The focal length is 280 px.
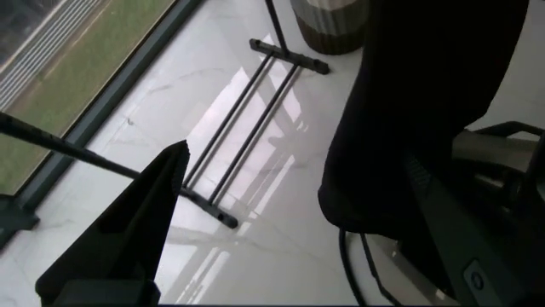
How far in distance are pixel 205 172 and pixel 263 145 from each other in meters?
0.248

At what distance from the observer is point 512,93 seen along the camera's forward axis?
87.7 cm

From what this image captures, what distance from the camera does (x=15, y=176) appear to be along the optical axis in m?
1.172

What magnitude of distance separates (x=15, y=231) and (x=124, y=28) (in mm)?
1011

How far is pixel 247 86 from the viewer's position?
115.4cm

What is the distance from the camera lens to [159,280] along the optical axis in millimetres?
951

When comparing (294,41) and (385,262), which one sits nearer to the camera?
(385,262)

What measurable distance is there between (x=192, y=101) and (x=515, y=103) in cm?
117.4

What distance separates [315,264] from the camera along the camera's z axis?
34.12 inches

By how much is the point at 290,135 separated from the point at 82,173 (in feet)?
3.086

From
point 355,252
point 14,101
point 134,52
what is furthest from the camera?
point 134,52

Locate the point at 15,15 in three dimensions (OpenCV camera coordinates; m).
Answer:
(-0.891, -0.485, 0.956)

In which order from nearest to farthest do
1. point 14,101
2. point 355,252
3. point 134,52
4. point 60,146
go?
point 60,146
point 355,252
point 14,101
point 134,52

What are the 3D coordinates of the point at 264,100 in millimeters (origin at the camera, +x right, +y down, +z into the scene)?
(-25, -221, 1125)

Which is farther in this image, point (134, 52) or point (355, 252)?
point (134, 52)

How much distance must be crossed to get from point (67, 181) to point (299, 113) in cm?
106.1

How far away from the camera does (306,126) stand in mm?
1043

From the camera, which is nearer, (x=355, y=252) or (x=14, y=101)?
(x=355, y=252)

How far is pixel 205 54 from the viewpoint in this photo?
4.262 ft

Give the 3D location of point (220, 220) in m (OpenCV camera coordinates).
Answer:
(-0.170, 0.226, 0.946)

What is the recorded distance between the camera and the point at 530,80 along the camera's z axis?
0.872 metres

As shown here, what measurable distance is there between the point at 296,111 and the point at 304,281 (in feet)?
1.984

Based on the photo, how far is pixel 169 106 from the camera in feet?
4.057
